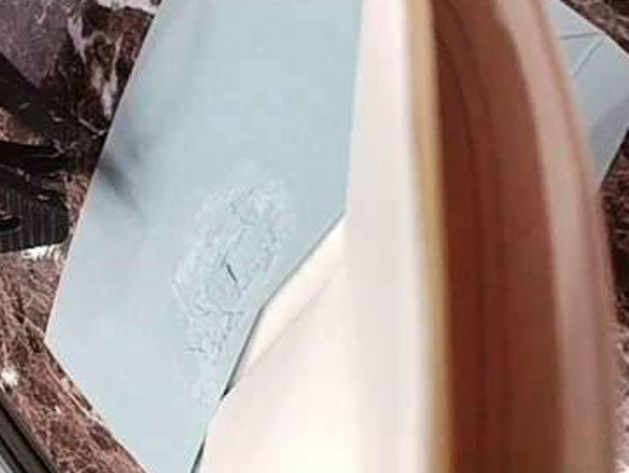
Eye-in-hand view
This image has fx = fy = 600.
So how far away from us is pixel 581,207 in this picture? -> Close to 10.5 centimetres.
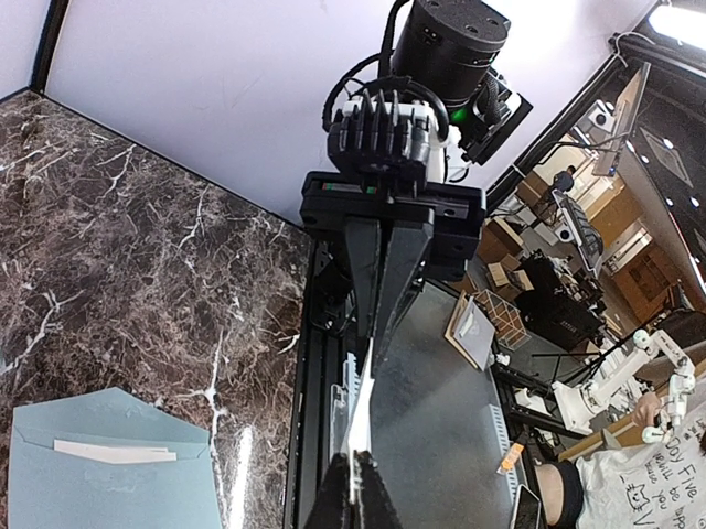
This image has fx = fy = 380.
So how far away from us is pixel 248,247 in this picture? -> Close to 64.1 centimetres.
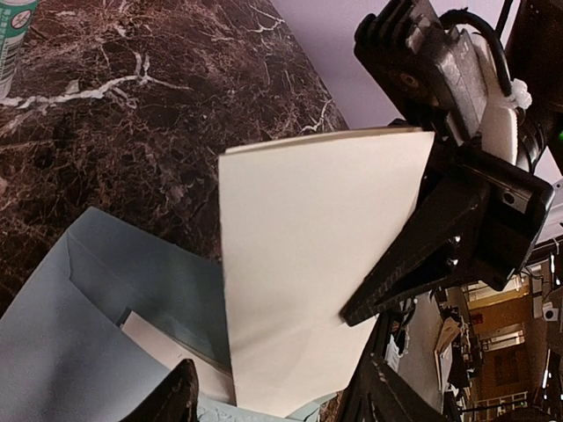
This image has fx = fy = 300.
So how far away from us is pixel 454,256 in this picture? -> Close to 11.7 centimetres.
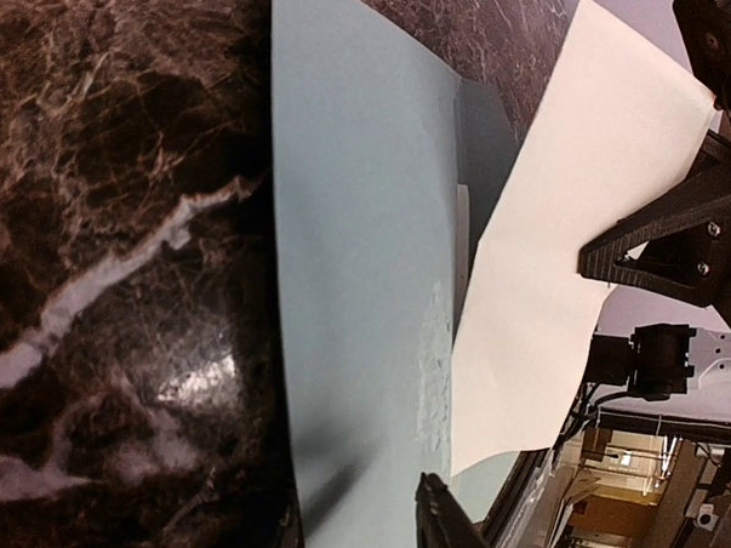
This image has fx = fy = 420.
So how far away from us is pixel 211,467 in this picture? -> Close to 7.5 centimetres.
